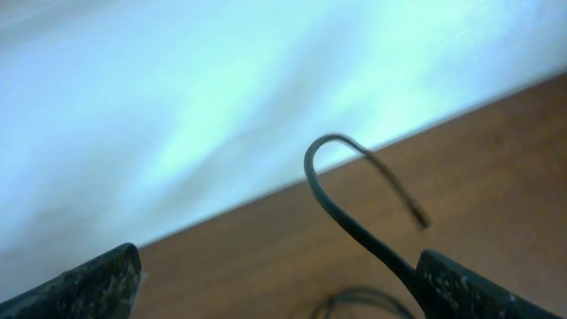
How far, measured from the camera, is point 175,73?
0.27 meters

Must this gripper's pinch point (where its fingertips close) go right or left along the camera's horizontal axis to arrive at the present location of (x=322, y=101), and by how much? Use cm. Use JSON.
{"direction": "right", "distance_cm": 4.9}

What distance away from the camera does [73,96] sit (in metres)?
0.26

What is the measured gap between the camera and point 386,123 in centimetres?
44.9

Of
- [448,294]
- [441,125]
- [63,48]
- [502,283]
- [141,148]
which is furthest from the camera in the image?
[441,125]

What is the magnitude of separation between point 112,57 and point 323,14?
0.626 feet

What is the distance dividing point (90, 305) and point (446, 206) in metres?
0.46

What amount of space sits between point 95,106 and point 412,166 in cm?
44.2

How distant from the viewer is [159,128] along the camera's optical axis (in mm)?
316

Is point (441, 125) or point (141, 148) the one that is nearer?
point (141, 148)

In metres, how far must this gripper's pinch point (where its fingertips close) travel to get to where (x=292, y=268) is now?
0.36

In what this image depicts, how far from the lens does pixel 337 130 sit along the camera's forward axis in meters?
0.42

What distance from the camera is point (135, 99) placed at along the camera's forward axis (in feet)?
0.92

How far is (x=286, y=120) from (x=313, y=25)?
0.13m

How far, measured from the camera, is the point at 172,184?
1.321 feet

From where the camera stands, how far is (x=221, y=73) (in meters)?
0.29

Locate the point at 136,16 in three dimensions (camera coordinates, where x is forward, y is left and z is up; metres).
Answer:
(0.222, 0.115, 0.112)

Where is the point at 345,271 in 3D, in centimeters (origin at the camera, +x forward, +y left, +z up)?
(41.2, -8.9, -16.0)

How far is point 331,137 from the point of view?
1.421 ft

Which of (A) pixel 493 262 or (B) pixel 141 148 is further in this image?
(A) pixel 493 262

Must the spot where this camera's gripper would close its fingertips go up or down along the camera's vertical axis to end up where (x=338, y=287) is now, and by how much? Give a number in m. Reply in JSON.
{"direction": "down", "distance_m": 0.146}

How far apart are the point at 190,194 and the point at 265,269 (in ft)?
0.53

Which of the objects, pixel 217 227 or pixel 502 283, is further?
pixel 217 227

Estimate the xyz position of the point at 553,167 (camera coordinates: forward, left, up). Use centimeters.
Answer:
(41.7, -39.4, -1.0)

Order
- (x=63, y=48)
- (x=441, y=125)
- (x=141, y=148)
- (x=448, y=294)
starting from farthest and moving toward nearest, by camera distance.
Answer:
(x=441, y=125) → (x=141, y=148) → (x=63, y=48) → (x=448, y=294)

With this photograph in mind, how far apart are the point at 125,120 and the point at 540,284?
519mm

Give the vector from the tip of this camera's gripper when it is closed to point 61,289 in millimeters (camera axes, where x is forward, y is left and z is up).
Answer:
(-32, 48, 5)
